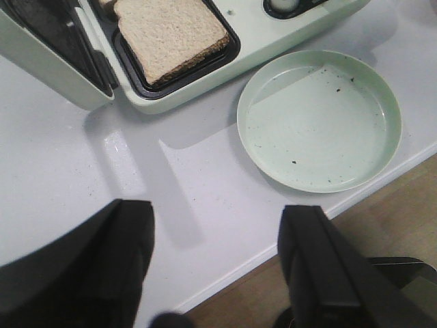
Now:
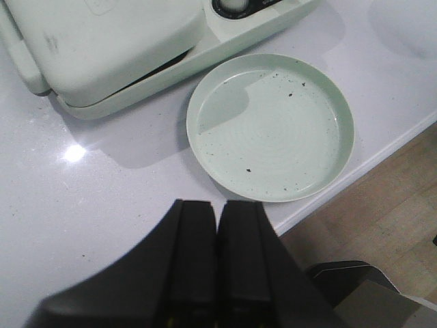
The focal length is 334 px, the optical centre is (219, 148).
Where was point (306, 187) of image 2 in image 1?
[350, 180]
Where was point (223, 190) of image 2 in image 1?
[269, 180]
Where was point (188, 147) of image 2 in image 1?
[237, 138]
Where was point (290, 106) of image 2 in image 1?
[338, 101]
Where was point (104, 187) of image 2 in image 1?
[164, 173]
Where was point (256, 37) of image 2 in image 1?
[305, 35]
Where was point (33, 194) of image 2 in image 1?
[106, 177]
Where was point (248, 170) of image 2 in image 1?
[294, 162]
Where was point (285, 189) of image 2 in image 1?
[329, 181]
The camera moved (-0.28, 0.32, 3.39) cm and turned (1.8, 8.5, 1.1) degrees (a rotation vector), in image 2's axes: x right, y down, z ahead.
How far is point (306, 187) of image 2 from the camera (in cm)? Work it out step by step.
Match in image 1: (350, 180)
Lens distortion: small
Corrected for the turn = (350, 180) rotated by (-1.8, -8.5, -1.1) degrees = (297, 187)
Shift in x = 297 - 306 = -9 px, too small to triangulate
Depth by eye ~ 35.5 cm
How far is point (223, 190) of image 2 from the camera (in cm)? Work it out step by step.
Match in image 1: (269, 180)
Lens distortion: small
Corrected for the turn = (269, 180) rotated by (-1.8, -8.5, -1.1) degrees = (220, 190)
Shift in x = 220 - 223 = -3 px, too small to triangulate
Depth by eye ~ 35.7 cm
